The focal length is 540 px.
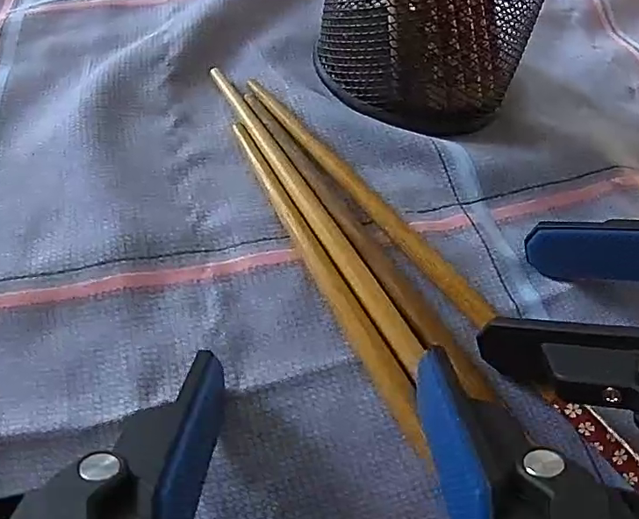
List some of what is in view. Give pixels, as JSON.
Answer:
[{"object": "black mesh holder", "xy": [437, 10]}]

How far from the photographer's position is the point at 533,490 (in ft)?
0.24

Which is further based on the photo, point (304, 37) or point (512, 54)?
point (304, 37)

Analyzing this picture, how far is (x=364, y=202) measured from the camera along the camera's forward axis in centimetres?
15.9

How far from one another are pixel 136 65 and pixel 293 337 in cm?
11.9

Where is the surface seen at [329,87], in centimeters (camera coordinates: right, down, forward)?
(0.4, -6.4, 19.4)

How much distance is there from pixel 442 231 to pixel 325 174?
4.0 cm

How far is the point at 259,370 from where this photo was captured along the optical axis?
0.13 metres

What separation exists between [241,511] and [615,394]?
86 mm

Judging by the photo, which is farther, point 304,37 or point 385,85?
point 304,37

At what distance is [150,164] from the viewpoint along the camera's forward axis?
0.16 metres

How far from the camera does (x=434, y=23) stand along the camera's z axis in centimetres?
15.5

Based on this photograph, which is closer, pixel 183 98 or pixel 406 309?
pixel 406 309

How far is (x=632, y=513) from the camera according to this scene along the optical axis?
2.65 inches

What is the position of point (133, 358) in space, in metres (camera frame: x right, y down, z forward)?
(-0.046, 0.025, 0.127)

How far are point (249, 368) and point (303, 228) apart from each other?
4.4 cm

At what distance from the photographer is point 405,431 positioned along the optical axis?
125mm

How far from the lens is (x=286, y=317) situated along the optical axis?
140mm
